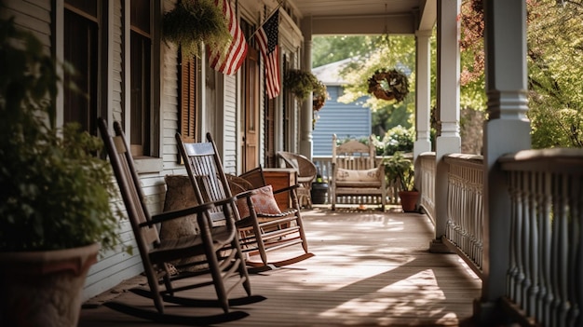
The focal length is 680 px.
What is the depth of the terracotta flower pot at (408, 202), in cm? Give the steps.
Edges: (409, 190), (409, 212)
Real span ≈ 30.9 cm
Span in the image = 212 - 190 = 22 px
Distance = focal length · real span / span in the image = 680 · 30.9 / 22 = 955.1 cm
